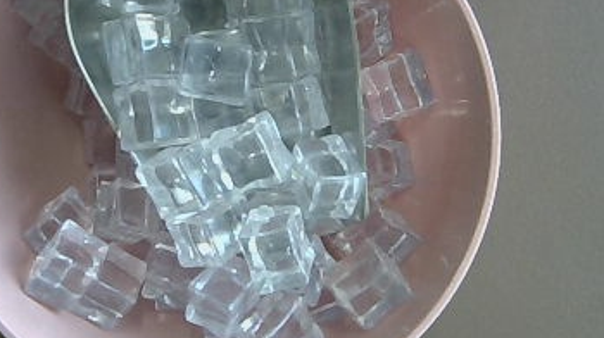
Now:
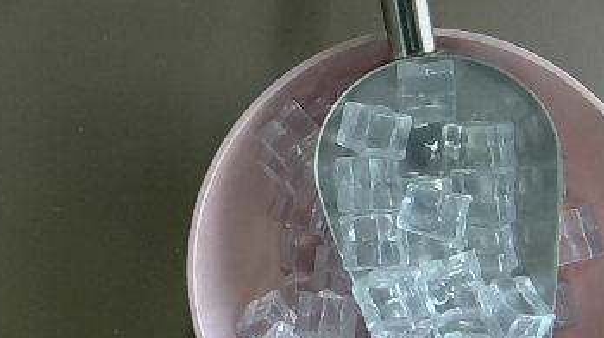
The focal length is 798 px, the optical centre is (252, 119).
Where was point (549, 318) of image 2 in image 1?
[359, 177]
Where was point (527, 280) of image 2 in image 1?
[338, 139]
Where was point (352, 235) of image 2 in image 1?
[130, 109]
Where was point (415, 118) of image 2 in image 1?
out of view
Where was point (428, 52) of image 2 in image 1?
out of view
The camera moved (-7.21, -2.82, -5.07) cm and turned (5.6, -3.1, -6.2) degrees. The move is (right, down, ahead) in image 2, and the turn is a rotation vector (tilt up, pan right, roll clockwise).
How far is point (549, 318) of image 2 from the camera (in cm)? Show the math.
Match in image 1: (359, 177)
Lens distortion: small
Without the rotation = (359, 177) rotated by (-5.6, 3.1, 6.2) degrees = (394, 271)
Shift in x = 394 − 549 = -155 px
Pixels from centre = 394 − 252 = 142 px
Depth = (focal length × move right − pixels from centre × move ahead) / shift = (798 × (-7.21) − 142 × (-5.07)) / (-155) = (-5753.58 − (-719.94)) / (-155) = -5033.64 / (-155) = 32.5 cm
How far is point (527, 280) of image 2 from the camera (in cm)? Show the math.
Match in image 1: (338, 139)
Lens distortion: small
Without the rotation = (338, 139) rotated by (-5.6, 3.1, 6.2) degrees = (376, 229)
Shift in x = 376 − 527 = -151 px
Pixels from centre = 376 − 252 = 124 px
Depth = (focal length × move right − pixels from centre × move ahead) / shift = (798 × (-7.21) − 124 × (-5.07)) / (-151) = (-5753.58 − (-628.68)) / (-151) = -5124.9 / (-151) = 33.9 cm
